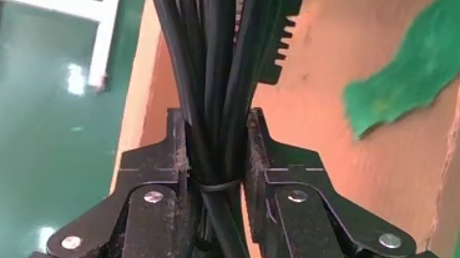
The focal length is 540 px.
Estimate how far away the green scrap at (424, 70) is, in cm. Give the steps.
Actual size ≈ 2.7 cm
Edge pixels: (400, 46), (442, 88)
Apparent size = sqrt((442 - 400)^2 + (88 - 46)^2) = 59 px
Distance from the camera = focal length * actual size / apparent size = 540 * 2.7 / 59 = 24.7 cm
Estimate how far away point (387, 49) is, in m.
0.26
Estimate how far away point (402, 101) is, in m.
0.25
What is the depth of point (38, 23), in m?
0.51
